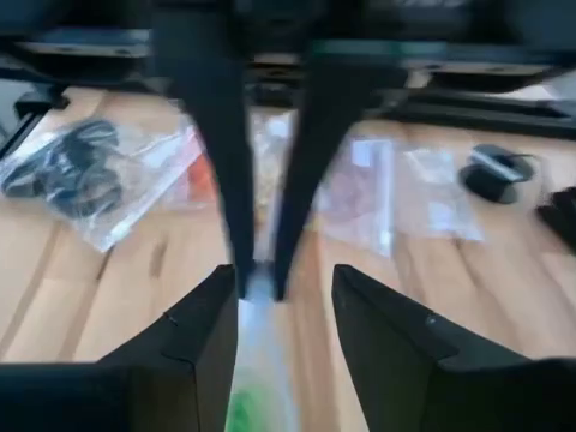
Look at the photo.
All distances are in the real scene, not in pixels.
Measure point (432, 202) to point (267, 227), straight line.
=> 0.190 meters
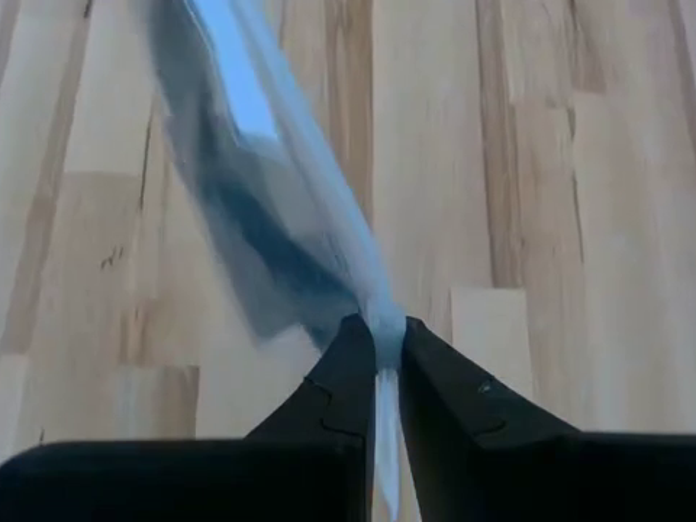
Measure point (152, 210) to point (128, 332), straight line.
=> 0.069 meters
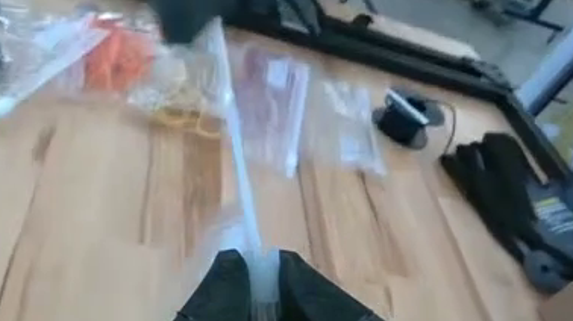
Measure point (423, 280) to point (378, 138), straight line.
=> 0.182 meters
